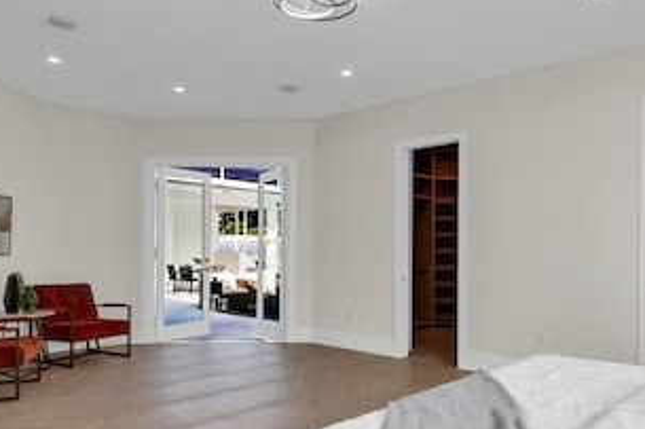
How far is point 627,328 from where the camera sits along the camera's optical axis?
415 cm

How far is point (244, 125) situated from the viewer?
7.23m

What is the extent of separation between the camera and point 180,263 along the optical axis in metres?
8.75

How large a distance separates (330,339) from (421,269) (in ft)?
6.82

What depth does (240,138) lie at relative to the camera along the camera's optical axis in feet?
23.7

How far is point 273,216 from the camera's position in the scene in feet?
26.2

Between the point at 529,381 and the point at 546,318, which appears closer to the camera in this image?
the point at 529,381

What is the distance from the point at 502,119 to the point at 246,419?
3.47m

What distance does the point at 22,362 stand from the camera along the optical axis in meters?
4.56

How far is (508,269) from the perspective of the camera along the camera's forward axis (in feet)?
16.6

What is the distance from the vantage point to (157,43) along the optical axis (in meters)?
4.65

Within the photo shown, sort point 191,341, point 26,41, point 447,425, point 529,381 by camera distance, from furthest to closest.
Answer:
point 191,341
point 26,41
point 529,381
point 447,425

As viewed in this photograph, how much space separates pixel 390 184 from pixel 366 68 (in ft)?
4.91

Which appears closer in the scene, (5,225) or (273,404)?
(273,404)

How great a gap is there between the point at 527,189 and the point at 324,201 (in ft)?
8.91

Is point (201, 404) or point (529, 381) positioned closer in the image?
point (529, 381)

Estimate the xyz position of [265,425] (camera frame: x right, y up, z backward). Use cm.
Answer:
(-37, -145, -376)

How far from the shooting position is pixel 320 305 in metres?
6.93

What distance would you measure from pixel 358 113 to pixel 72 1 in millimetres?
3369

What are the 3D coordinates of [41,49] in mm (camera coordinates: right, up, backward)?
(-2231, 1304, -4874)

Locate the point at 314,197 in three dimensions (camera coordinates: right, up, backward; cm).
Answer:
(-6, 19, -709)

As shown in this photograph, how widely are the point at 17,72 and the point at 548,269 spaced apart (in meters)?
5.13

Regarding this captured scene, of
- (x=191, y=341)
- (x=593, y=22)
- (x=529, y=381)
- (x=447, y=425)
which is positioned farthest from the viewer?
(x=191, y=341)
